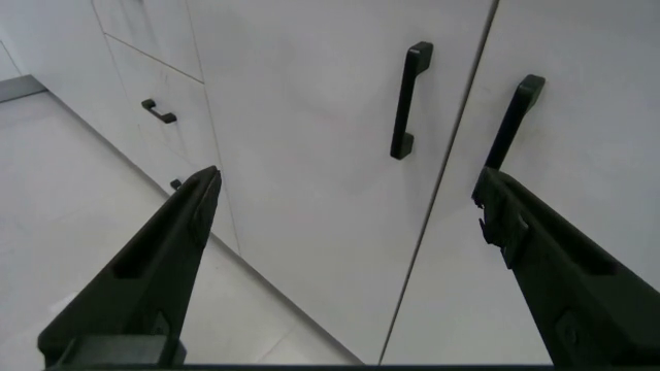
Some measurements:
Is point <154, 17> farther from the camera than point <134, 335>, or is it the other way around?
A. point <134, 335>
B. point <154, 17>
B
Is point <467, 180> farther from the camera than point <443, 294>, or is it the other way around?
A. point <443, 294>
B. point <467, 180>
A
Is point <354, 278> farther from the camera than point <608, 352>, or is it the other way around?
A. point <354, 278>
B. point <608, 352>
A
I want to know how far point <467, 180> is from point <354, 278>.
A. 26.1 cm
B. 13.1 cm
A
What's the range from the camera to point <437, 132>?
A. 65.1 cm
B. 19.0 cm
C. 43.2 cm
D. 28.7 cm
D
